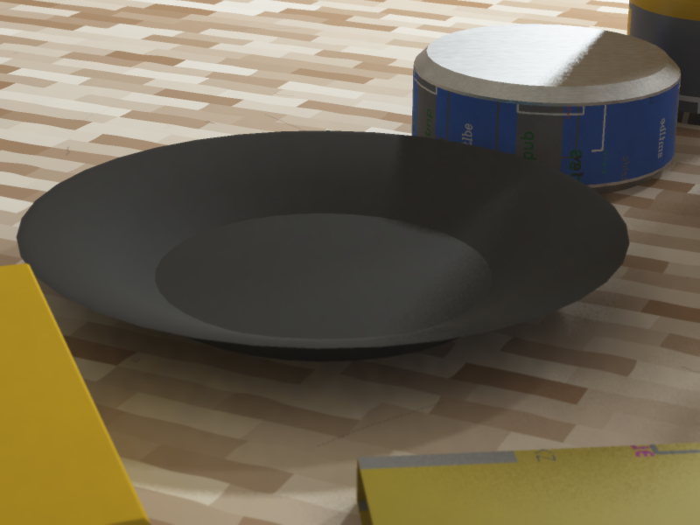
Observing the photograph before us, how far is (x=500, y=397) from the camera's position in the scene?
0.390 meters

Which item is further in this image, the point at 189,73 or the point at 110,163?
the point at 189,73

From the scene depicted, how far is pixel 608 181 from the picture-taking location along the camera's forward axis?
515 mm

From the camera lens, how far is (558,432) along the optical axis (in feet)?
1.227

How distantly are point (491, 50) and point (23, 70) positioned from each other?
199 millimetres

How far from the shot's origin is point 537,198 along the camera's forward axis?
474 mm

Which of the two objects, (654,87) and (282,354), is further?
(654,87)

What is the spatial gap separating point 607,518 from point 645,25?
30.1 centimetres

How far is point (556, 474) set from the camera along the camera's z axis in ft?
1.095

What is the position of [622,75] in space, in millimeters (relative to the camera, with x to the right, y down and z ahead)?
(83, -57, 516)

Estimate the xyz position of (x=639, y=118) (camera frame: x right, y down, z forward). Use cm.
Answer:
(8.8, -4.4, 51.2)

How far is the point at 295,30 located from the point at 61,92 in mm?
126

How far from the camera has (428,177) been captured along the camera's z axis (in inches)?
19.55

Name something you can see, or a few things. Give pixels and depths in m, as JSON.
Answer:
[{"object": "can", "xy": [553, 99], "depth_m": 0.503}]

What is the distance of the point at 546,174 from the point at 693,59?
0.119 metres

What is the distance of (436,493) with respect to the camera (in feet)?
1.071

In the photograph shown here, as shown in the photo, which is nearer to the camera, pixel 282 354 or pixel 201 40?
pixel 282 354

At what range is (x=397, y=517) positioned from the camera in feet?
1.043
